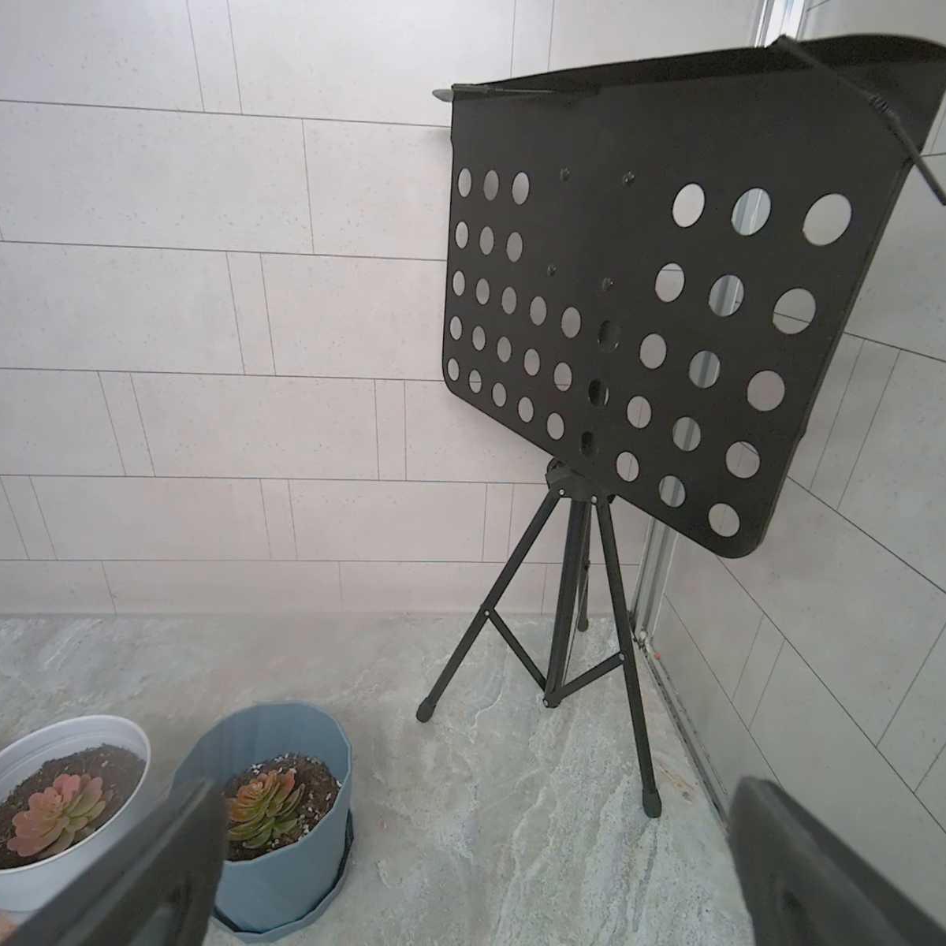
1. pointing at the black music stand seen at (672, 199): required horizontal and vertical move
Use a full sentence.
Before approaching the black music stand, the arm must first move 0.127 m right and 0.098 m up.
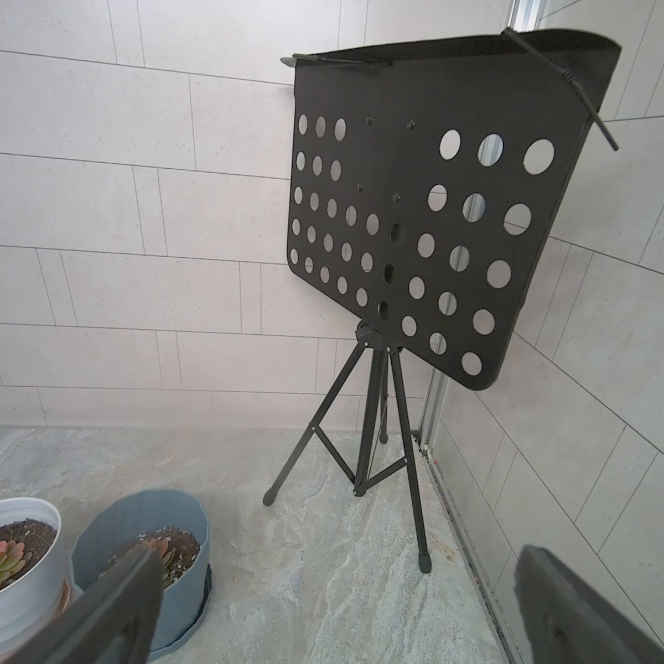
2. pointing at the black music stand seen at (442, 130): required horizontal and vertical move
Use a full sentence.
Before approaching the black music stand seen at (442, 130), the arm must first move 0.096 m right and 0.106 m up.
